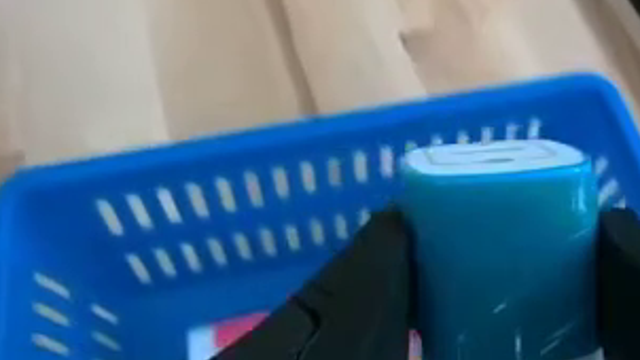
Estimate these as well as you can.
Quick one: depth of the surface at <412, 289> in mm?
=> The surface at <412, 289> sits 97 mm from the camera.
the depth at the surface at <456, 39> in mm?
=> The camera's distance to the surface at <456, 39> comes out to 256 mm.
Work out how far the surface at <185, 320> is from the camera's viewpoint. Answer in mm.
=> The distance between the lens and the surface at <185, 320> is 206 mm.
What is the distance between the camera and the surface at <325, 229> in mm?
=> Looking through the camera, the surface at <325, 229> is about 198 mm away.
Estimate depth: the surface at <32, 217>. Answer in mm.
=> The surface at <32, 217> is at a depth of 173 mm.
How much is the distance from the surface at <132, 153> to the surface at <32, 217> in mm?
=> The distance from the surface at <132, 153> to the surface at <32, 217> is 26 mm.
